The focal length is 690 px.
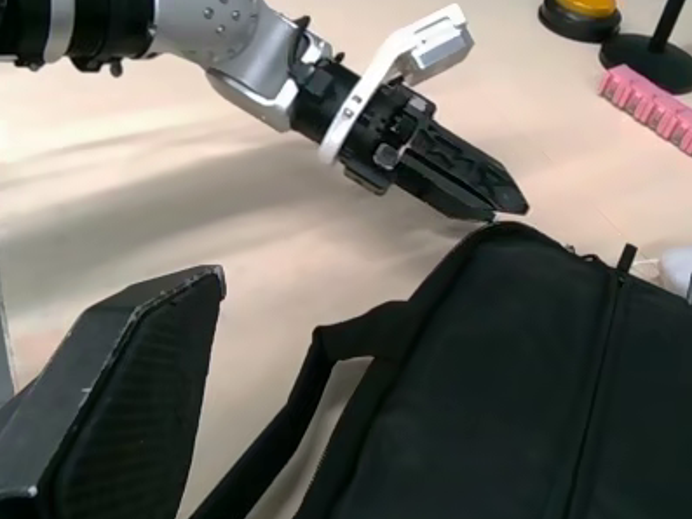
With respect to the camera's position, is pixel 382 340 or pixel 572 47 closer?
pixel 382 340

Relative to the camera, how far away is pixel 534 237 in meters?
0.391

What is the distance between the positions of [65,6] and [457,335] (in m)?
0.229

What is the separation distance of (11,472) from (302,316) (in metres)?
0.314

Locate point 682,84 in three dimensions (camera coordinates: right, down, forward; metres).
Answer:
(0.313, -0.163, 0.607)

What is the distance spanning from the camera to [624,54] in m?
0.627

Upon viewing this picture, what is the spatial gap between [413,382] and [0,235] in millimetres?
248

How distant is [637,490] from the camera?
0.281 metres

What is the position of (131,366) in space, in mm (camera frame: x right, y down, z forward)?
(-22, 11, 74)

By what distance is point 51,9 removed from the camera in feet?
0.958

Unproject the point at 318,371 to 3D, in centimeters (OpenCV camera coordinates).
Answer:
(-1.3, 5.2, 32.0)

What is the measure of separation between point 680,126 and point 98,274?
17.88 inches

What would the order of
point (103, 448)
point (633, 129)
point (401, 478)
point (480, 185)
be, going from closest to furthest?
point (103, 448)
point (401, 478)
point (480, 185)
point (633, 129)

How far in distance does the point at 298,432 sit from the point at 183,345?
22.9cm

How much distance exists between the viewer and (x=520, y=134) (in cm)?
52.3

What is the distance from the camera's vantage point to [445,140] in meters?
0.377

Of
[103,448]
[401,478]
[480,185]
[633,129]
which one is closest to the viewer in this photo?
[103,448]

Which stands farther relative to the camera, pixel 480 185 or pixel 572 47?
pixel 572 47

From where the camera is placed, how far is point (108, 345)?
0.245 ft

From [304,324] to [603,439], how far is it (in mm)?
161

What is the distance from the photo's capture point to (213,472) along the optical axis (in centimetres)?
31.0

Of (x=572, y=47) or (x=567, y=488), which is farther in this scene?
(x=572, y=47)

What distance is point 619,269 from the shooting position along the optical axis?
38.2 centimetres
